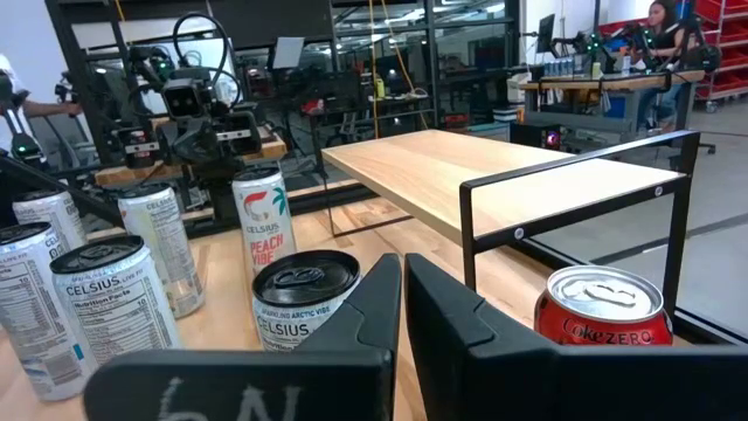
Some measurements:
on the wrist cam picture how far up or down is the black-topped can near [108, 282] from where the fingers aim
7.2 cm down
Tell me which is closer to the gripper: the black lid near [310, 276] or the red cola can near [598, 305].
the black lid
Looking down from my wrist, is the black-topped can near [108, 282] off to my left? (Y/N)
Y
If the gripper moves 4.6 cm in the direction it points, is it still short of the black-topped can near [108, 282], or not? (Y/N)
Y
